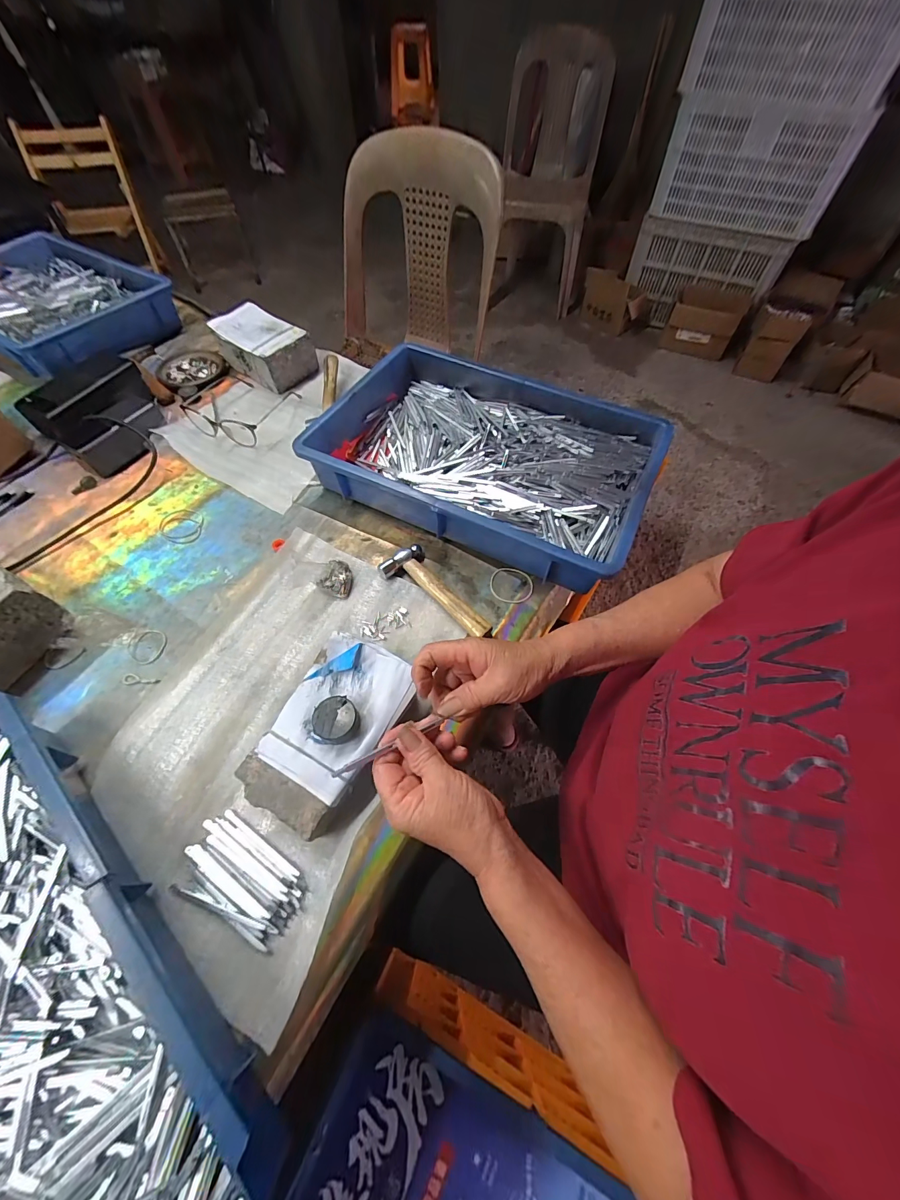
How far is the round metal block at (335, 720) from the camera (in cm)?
35.9
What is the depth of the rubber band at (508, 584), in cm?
50.5
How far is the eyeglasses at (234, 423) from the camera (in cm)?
65.8
